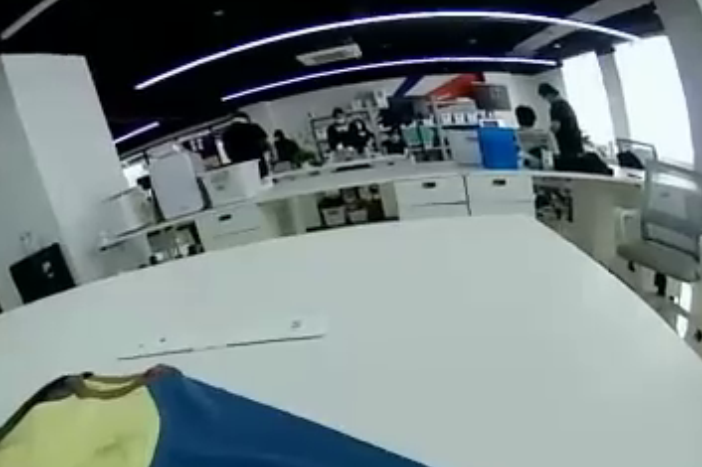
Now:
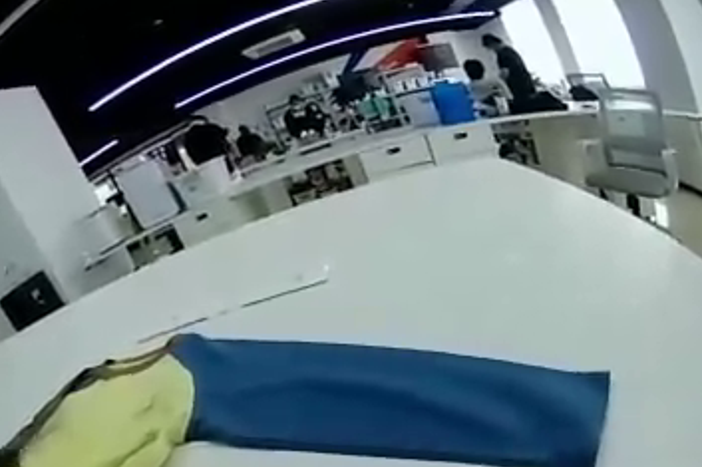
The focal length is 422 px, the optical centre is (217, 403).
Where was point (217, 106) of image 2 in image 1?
[264, 105]
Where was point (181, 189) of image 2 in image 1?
[209, 186]
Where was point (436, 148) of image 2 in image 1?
[472, 190]
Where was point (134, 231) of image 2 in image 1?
[155, 219]
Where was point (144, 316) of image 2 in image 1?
[134, 328]
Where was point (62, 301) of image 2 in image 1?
[72, 278]
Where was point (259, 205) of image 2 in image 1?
[285, 216]
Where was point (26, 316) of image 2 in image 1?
[34, 289]
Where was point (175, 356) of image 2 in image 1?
[150, 390]
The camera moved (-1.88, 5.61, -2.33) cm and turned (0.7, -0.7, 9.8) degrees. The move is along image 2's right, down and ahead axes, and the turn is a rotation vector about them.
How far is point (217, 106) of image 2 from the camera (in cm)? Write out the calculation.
Same point in image 1: (264, 105)
Lens distortion: too large to triangulate
Depth by eye ≈ 495.7 cm
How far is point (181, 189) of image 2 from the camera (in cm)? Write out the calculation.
Same point in image 1: (209, 186)
Lens distortion: too large to triangulate
Depth by eye ≈ 224.5 cm
